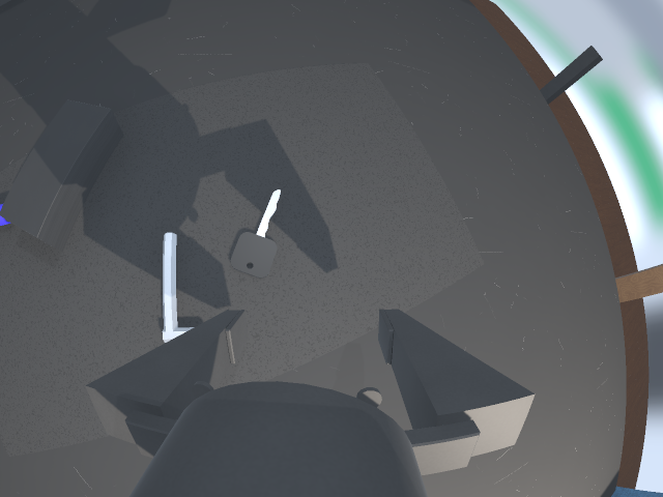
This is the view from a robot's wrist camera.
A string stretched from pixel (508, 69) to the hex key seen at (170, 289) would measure 542 millimeters.
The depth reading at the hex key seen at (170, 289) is 143 millimeters.
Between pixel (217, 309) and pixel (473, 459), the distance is 222 millimeters.
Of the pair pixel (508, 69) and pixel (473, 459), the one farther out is pixel (508, 69).
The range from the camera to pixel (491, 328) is 203 millimeters.
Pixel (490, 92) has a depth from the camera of 306 millimeters.
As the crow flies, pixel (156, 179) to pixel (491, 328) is 269 millimeters.
